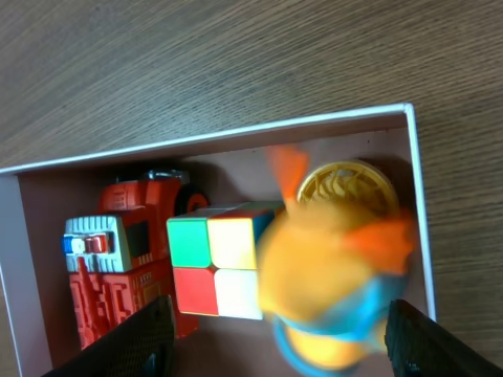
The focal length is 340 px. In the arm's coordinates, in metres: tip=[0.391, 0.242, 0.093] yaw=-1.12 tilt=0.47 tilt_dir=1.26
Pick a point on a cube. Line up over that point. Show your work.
Cube: pixel (235, 281)
Spot straight below the gripper: (322, 266)
Offset right in the image ≈ -0.044 m
Offset up in the image ≈ -0.017 m
Image right, in the arm's axes = (cos(yaw), sin(yaw)) = (cos(-1.12), sin(-1.12)) = (0.436, -0.900)
Image up, in the arm's axes = (-sin(yaw), cos(yaw)) = (0.900, 0.436)
Move = offset right × image right + offset up × image up = -0.044 × (0.436, -0.900) + (-0.017) × (0.900, 0.436) = (-0.034, 0.032) m
Target = tip + move = (0.391, 0.242) + (-0.034, 0.032) = (0.357, 0.274) m
Distance to move = √((-0.034)² + 0.032²) = 0.047 m
Already lined up (within 0.02 m)? 0.047 ≥ 0.02, so no
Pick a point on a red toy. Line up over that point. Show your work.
Red toy: pixel (114, 241)
Spot straight below the gripper: (322, 266)
Offset right in the image ≈ -0.100 m
Offset up in the image ≈ 0.001 m
Image right, in the arm's axes = (cos(yaw), sin(yaw)) = (cos(-1.12), sin(-1.12)) = (0.436, -0.900)
Image up, in the arm's axes = (-sin(yaw), cos(yaw)) = (0.900, 0.436)
Move = offset right × image right + offset up × image up = -0.100 × (0.436, -0.900) + 0.001 × (0.900, 0.436) = (-0.043, 0.090) m
Target = tip + move = (0.391, 0.242) + (-0.043, 0.090) = (0.348, 0.332) m
Distance to move = √((-0.043)² + 0.090²) = 0.100 m
Already lined up (within 0.02 m)? 0.100 ≥ 0.02, so no
